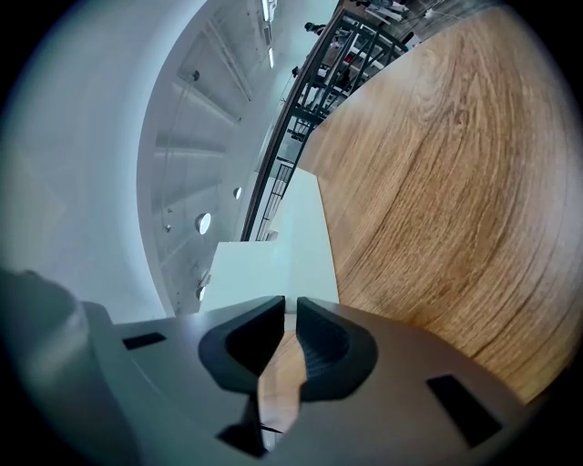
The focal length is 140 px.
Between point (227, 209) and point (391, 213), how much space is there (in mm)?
7163

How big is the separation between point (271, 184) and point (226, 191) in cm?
218.0

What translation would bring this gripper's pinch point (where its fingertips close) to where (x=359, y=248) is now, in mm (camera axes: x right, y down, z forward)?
(73, -34, 21)

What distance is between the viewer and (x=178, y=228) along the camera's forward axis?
369.5cm

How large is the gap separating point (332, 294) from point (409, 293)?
7.9cm

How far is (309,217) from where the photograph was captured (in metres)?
0.20

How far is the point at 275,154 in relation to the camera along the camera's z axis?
3.096ft

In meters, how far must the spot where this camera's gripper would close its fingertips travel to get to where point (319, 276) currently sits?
0.05

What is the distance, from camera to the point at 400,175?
99 millimetres

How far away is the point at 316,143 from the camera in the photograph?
500 mm

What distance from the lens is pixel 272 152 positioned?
0.92 meters

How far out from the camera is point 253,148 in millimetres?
5698

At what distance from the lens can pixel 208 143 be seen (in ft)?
12.84

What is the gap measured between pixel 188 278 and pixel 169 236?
225.2cm

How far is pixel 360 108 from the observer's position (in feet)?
0.67

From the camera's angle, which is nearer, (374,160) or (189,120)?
(374,160)

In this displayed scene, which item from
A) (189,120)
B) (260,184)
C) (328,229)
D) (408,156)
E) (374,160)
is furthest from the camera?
(189,120)

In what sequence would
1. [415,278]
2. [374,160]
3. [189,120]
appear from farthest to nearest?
[189,120], [374,160], [415,278]

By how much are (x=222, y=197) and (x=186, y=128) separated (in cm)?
362.0

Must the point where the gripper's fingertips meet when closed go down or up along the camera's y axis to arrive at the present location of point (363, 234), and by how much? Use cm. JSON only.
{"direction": "up", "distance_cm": 4.8}

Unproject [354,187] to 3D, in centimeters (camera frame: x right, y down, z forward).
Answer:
(8.2, -5.5, 16.7)

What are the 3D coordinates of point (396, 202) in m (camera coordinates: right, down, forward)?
(0.087, -0.023, 0.098)

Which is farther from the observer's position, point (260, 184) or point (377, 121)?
point (260, 184)

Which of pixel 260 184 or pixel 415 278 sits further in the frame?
pixel 260 184

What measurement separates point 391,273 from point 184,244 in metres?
5.72

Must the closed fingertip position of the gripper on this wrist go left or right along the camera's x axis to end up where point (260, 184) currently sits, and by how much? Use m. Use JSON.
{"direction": "left", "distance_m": 0.235}

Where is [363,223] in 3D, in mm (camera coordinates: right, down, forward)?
(73, -6, 134)
